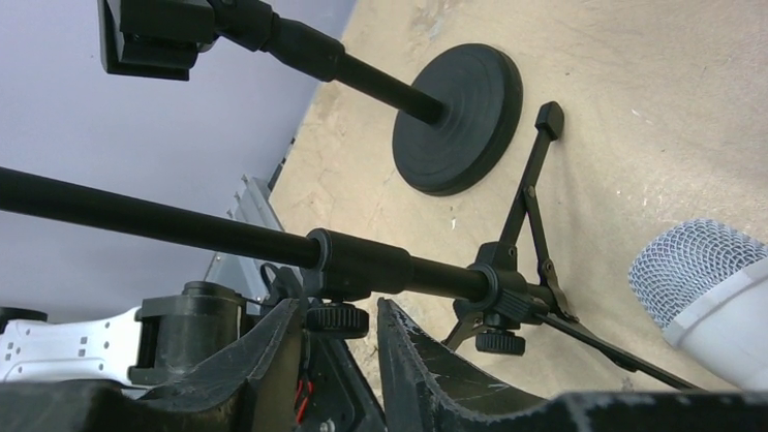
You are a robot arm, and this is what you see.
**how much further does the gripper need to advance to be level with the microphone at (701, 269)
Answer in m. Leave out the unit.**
0.021

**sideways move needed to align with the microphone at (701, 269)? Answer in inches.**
5.1 right

